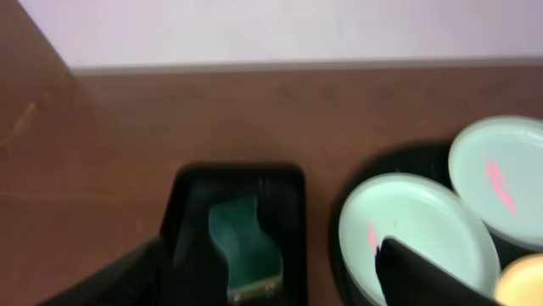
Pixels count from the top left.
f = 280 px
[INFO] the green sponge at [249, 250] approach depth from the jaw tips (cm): 18
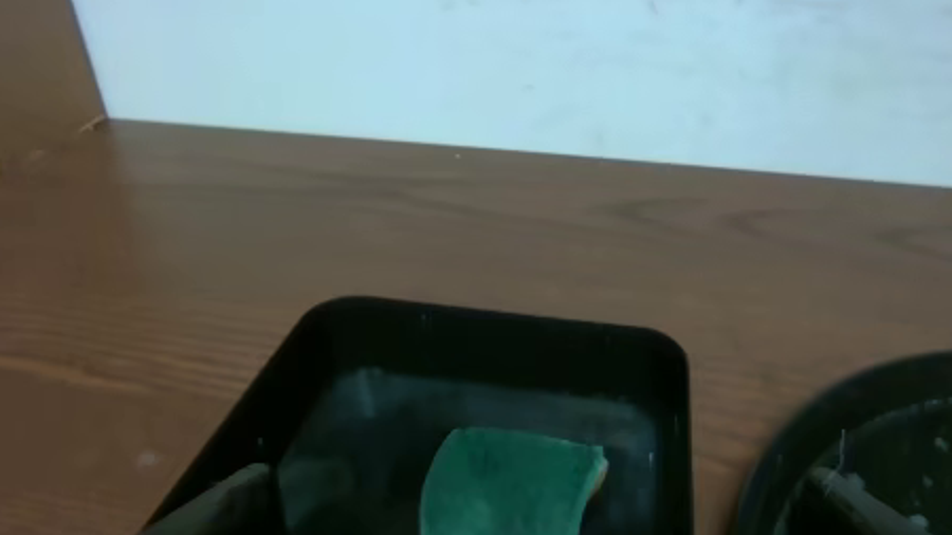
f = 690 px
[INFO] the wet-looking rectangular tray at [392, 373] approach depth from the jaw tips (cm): 23
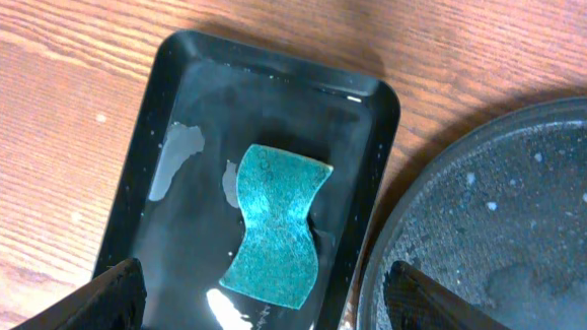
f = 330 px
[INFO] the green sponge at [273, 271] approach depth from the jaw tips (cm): 12
